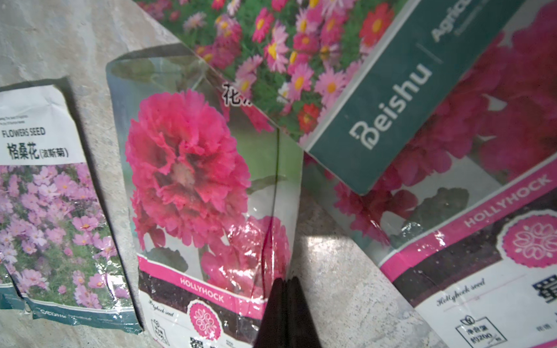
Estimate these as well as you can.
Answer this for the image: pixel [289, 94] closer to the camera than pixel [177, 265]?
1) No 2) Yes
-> 2)
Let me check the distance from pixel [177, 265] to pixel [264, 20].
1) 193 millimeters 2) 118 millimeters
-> 2)
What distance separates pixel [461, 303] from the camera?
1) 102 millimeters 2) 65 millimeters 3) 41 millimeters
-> 1)
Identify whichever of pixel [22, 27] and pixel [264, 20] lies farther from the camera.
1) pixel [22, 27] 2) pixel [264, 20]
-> 1)
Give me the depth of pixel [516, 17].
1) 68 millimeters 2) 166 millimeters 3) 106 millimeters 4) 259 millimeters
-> 1)
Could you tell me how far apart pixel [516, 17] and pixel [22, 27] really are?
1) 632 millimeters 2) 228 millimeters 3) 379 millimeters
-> 2)
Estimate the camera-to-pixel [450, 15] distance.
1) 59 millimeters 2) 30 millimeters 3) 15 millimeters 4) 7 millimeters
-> 1)
